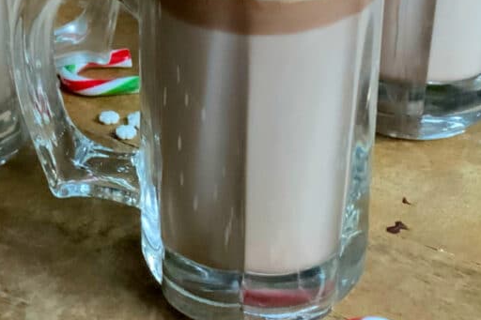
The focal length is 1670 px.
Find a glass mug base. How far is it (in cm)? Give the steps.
Pixel: (259, 292)
Edges: (165, 297), (358, 281)
Apparent span = √((358 - 165)² + (297 - 281)²) = 194 px
Actual span ≈ 6.8 cm
Depth = focal length · actual span / apparent span = 1670 · 6.8 / 194 = 58.5 cm
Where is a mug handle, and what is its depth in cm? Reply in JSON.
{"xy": [38, 68], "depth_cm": 59.8}
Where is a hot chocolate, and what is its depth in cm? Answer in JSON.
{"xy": [258, 72], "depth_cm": 54.0}
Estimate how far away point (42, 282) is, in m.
0.610
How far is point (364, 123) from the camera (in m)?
0.583
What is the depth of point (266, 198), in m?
0.564
